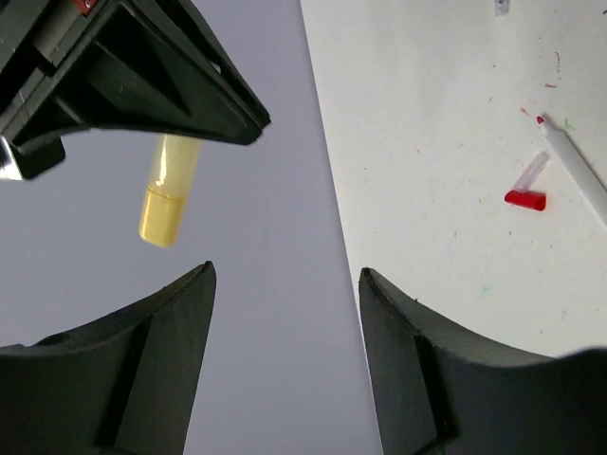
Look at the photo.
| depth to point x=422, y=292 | 49 cm. |
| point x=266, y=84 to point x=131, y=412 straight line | 69 cm. |
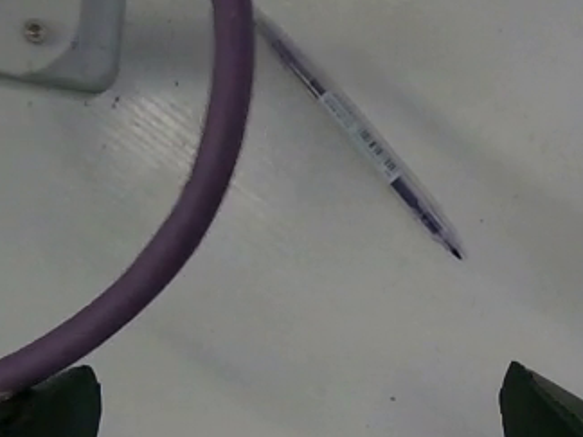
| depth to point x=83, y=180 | 36 cm. |
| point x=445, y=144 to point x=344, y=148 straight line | 4 cm. |
